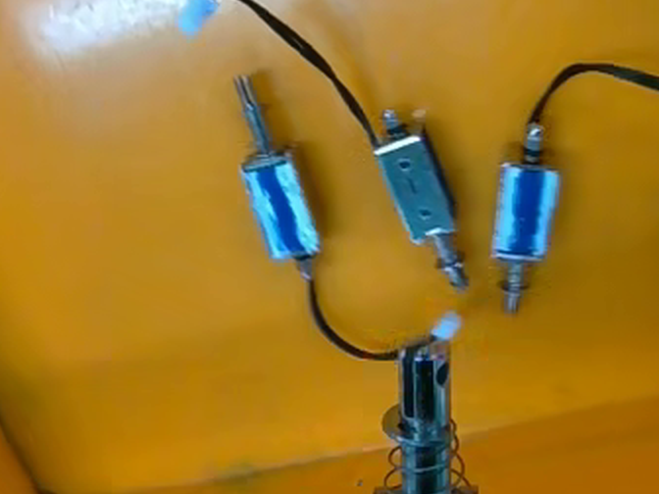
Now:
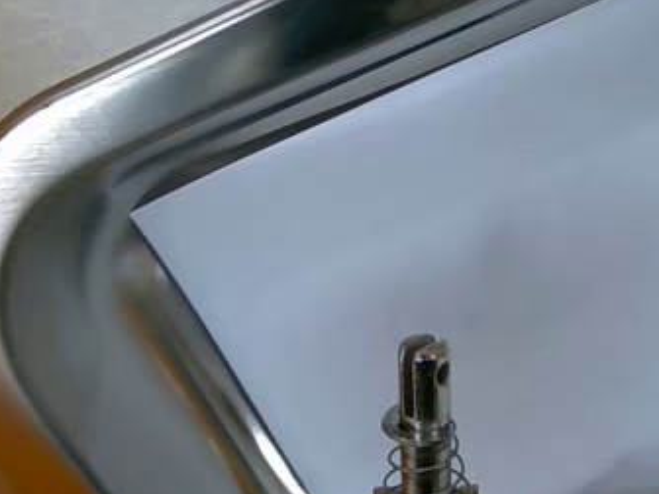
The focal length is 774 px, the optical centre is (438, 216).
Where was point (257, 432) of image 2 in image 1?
out of view
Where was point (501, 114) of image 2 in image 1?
out of view
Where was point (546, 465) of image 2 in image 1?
out of view
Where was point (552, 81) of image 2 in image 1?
out of view
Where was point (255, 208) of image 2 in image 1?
out of view
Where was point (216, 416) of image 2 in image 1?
out of view
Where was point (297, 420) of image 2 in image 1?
out of view
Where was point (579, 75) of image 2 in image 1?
out of view
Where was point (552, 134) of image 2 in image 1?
out of view
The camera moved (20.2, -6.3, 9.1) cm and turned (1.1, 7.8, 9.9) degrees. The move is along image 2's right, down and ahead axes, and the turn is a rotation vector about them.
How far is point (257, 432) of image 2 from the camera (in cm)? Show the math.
Same point in image 1: out of view, so can't triangulate
Depth ≈ 15.1 cm
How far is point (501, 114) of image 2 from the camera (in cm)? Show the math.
Same point in image 1: out of view, so can't triangulate
Depth ≈ 13.6 cm
